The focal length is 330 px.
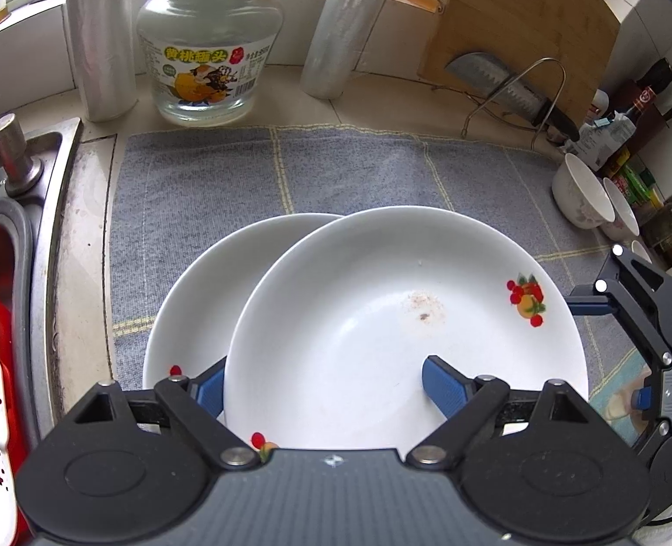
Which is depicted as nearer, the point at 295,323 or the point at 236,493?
the point at 236,493

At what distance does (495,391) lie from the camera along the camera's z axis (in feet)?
0.287

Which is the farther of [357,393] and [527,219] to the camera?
[527,219]

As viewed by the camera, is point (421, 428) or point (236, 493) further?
point (421, 428)

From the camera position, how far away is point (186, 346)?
134 millimetres

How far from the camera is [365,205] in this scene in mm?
239

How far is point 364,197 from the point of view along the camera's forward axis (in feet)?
0.797

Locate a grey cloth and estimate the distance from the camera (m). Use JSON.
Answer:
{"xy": [338, 172], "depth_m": 0.249}

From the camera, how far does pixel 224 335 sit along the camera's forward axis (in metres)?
0.148

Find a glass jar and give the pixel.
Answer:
(201,55)

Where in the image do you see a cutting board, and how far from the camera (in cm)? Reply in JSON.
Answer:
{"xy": [520, 42], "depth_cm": 25.5}

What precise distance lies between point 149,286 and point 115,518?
0.504 feet

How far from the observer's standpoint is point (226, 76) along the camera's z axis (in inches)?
7.73

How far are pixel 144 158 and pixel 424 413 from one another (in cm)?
24.8

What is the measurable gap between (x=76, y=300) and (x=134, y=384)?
66 millimetres

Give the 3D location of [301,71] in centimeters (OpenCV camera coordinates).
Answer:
(-3.8, -22.3, 31.0)

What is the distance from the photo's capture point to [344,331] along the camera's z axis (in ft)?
0.521

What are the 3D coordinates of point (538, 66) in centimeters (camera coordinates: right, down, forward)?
(24.6, -25.4, 28.0)

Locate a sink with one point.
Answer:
[36, 233]

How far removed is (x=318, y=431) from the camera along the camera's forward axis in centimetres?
13.6

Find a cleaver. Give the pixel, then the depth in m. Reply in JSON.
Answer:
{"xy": [508, 89], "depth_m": 0.299}

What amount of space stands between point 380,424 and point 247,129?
0.762ft
